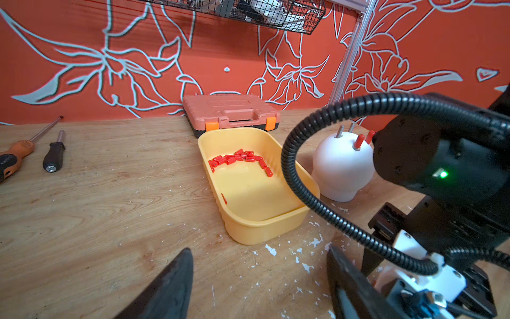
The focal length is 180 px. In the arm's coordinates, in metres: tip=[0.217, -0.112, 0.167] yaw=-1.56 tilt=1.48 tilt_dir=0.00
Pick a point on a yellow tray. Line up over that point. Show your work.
Yellow tray: at (248, 232)
Where the gripper would land: below the picture
Gap right in the picture ≈ 0.003 m
Gap up in the picture ≈ 0.096 m
Picture right, in the arm's axes = (cos(yaw), sin(yaw)) = (cos(-1.56), sin(-1.56)) = (0.011, -1.000)
Picture up, in the arm's axes = (-sin(yaw), cos(yaw)) = (1.000, 0.011)
Move = gap right × picture right + gap up × picture up = 0.003 × (0.011, -1.000) + 0.096 × (1.000, 0.011) = (0.096, -0.002) m
Target = tip + move = (0.217, -0.112) + (0.096, -0.002) = (0.313, -0.114) m
Length of the move = √(0.096² + (-0.002)²) = 0.096 m
Already lined up (within 0.02 m)? 0.096 ≥ 0.02, so no
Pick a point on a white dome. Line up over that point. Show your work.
White dome: at (341, 171)
Where the gripper would land: below the picture
Gap right in the picture ≈ 0.169 m
Gap up in the picture ≈ 0.211 m
Picture right, in the arm's axes = (cos(yaw), sin(yaw)) = (cos(-1.56), sin(-1.56)) = (0.011, -1.000)
Picture up, in the arm's axes = (-sin(yaw), cos(yaw)) = (1.000, 0.011)
Move = gap right × picture right + gap up × picture up = 0.169 × (0.011, -1.000) + 0.211 × (1.000, 0.011) = (0.213, -0.167) m
Target = tip + move = (0.217, -0.112) + (0.213, -0.167) = (0.430, -0.279) m
Length of the move = √(0.213² + (-0.167)²) = 0.271 m
Already lined up (within 0.02 m)? 0.271 ≥ 0.02, so no
